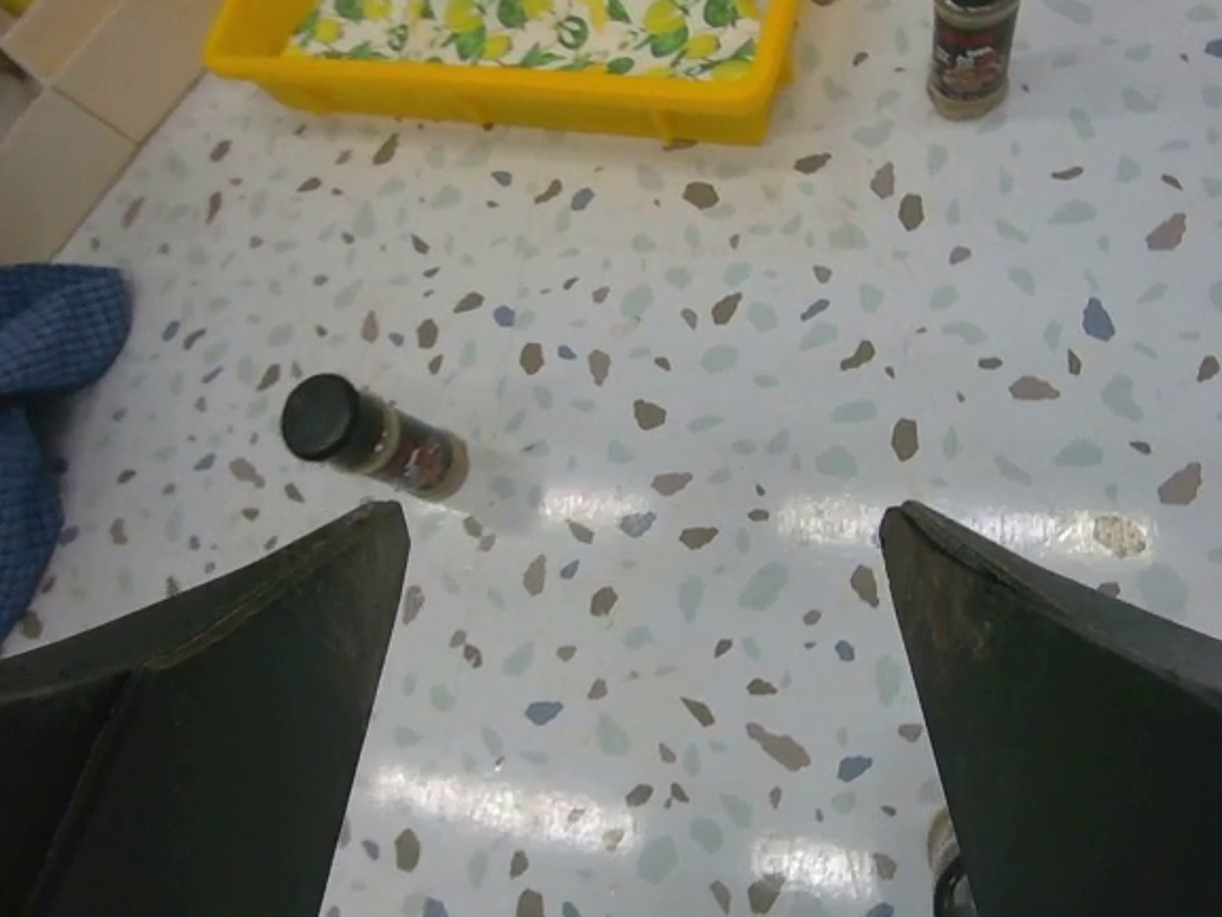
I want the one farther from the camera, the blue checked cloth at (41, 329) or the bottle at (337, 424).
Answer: the blue checked cloth
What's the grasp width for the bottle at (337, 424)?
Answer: around 3.5 cm
